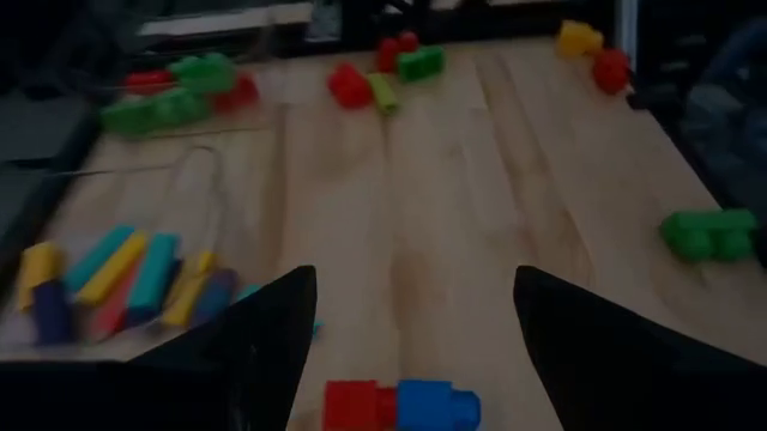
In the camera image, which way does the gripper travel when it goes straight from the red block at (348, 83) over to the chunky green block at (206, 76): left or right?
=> left
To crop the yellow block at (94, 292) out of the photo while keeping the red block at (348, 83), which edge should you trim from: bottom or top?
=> bottom
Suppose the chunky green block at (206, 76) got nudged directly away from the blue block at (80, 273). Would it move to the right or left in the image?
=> right
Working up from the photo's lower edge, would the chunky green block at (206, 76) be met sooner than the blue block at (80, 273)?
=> no
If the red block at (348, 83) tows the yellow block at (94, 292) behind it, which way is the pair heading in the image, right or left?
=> right
